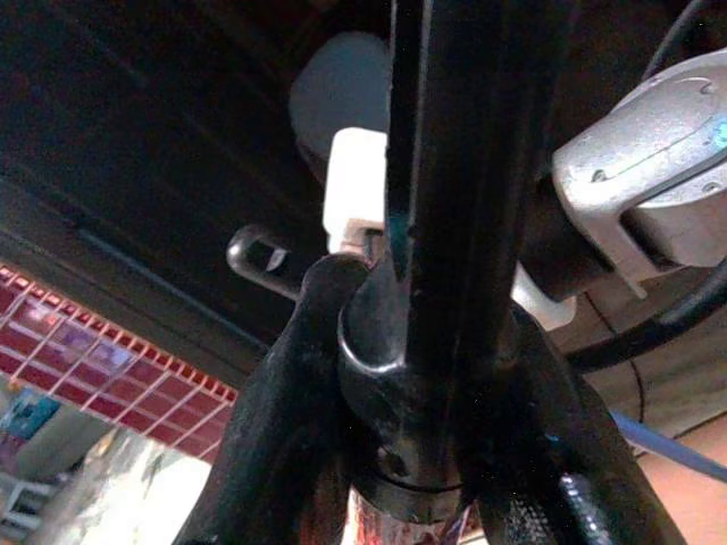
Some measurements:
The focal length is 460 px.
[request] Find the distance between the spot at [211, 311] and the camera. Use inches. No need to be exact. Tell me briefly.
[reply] Maybe 29 inches.
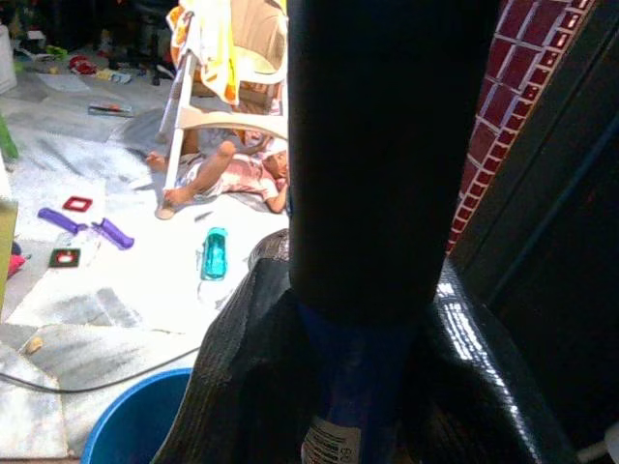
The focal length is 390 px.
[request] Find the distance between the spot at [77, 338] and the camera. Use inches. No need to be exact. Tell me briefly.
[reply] Maybe 36 inches.
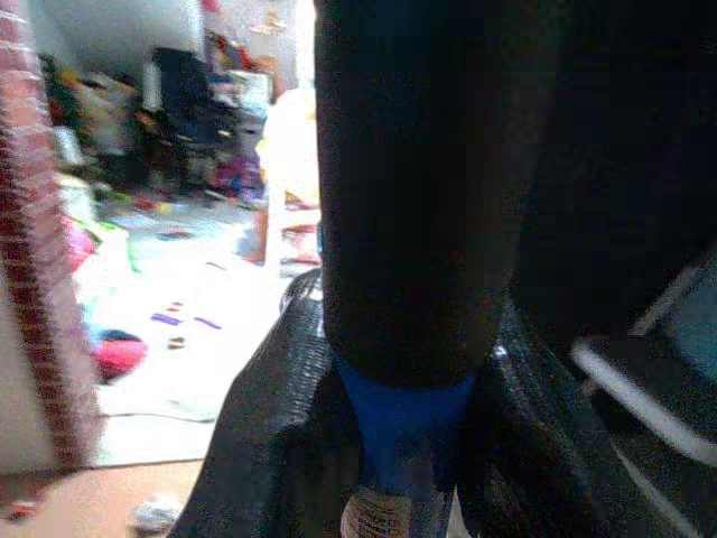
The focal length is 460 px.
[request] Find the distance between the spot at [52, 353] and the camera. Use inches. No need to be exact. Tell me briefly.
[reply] Maybe 38 inches.
